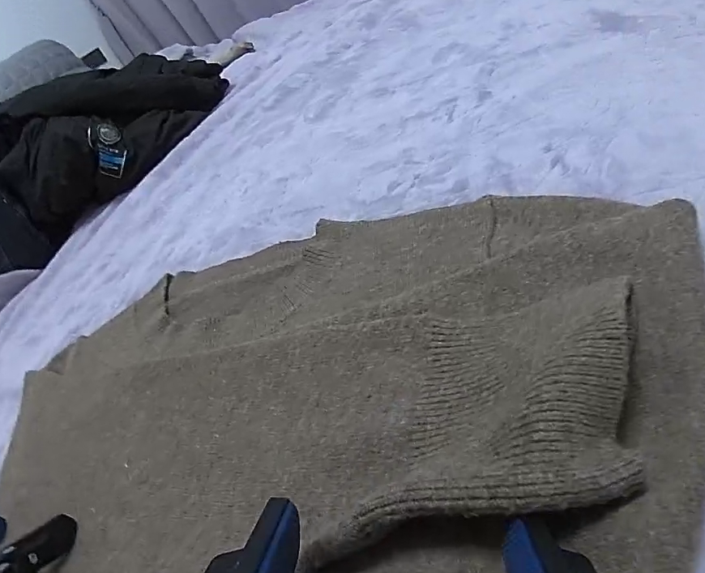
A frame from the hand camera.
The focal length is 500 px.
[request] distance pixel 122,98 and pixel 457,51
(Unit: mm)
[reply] Just about 485 mm.
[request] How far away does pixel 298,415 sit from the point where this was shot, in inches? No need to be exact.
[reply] It's about 7 in away.
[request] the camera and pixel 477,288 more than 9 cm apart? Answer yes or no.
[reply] Yes.
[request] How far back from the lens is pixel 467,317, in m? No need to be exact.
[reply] Estimated at 0.17 m.
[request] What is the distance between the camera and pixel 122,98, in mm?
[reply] 645 mm.
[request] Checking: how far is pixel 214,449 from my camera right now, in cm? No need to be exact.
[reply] It's roughly 19 cm from the lens.
